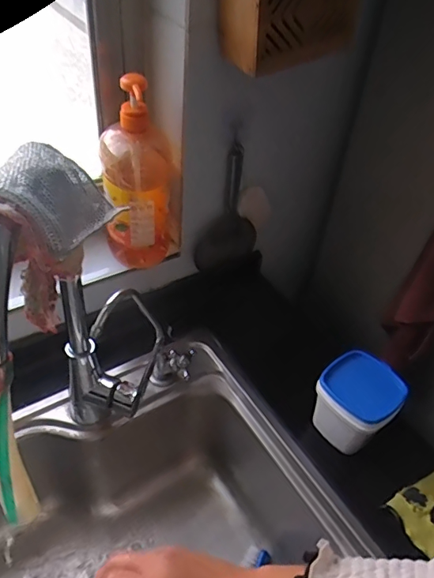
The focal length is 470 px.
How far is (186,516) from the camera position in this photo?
0.769 m

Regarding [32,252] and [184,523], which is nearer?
[32,252]

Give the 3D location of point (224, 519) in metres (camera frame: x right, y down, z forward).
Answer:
(0.013, 0.362, 0.757)

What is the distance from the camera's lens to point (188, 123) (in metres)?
0.615

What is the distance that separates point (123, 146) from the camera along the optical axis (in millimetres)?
614

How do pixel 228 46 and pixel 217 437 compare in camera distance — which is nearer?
pixel 228 46

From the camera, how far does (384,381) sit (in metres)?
0.615

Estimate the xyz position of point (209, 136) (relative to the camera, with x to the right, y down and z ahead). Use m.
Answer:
(-0.011, -0.209, 0.640)

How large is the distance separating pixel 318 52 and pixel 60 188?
0.373 m

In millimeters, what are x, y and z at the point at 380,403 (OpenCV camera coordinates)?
(206, 144, 597)

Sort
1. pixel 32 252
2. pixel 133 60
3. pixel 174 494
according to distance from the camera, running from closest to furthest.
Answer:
1. pixel 32 252
2. pixel 133 60
3. pixel 174 494

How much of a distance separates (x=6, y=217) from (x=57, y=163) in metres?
0.079

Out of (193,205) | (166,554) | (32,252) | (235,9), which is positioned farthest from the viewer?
(193,205)

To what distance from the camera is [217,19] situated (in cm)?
52.7

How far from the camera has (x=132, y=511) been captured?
77.8 centimetres

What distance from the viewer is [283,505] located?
74.9cm

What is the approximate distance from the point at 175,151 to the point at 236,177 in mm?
104

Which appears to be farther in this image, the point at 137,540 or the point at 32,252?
the point at 137,540

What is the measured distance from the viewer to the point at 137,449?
808 millimetres

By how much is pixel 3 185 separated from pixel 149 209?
347 millimetres

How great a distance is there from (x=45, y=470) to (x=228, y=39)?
0.601 m

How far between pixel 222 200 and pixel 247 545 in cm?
52.7

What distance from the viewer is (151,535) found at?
75.6cm
